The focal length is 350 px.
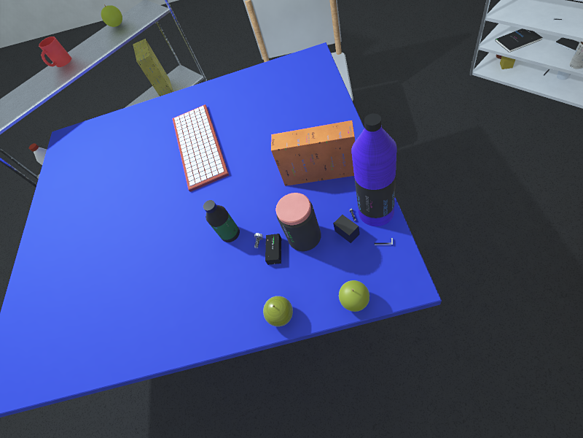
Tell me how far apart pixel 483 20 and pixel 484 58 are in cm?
36.7

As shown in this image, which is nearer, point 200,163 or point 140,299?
point 140,299

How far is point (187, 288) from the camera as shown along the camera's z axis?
0.899 m

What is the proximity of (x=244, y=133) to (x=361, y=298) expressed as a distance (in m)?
0.683

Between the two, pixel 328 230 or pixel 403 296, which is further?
pixel 328 230

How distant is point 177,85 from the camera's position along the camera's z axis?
66.46 inches

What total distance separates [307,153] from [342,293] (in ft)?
1.175

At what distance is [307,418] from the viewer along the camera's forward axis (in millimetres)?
1411

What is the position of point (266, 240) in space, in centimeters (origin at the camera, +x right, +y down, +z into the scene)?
(-6.4, 5.4, 89.2)

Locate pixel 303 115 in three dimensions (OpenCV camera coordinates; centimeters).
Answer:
(3.9, -33.3, 113.7)

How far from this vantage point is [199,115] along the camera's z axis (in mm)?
1229

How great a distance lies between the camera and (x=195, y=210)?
1.029 m

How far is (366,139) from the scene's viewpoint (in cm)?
65.9

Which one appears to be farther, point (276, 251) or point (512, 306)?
point (512, 306)

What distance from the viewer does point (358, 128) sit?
3.462ft

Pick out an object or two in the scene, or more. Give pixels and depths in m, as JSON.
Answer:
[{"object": "bottle", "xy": [221, 221], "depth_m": 0.865}, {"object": "jar", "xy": [298, 221], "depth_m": 0.765}, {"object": "keyboard", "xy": [199, 148], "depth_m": 1.140}]

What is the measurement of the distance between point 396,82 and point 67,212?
202.3cm

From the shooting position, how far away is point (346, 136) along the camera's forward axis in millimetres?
848
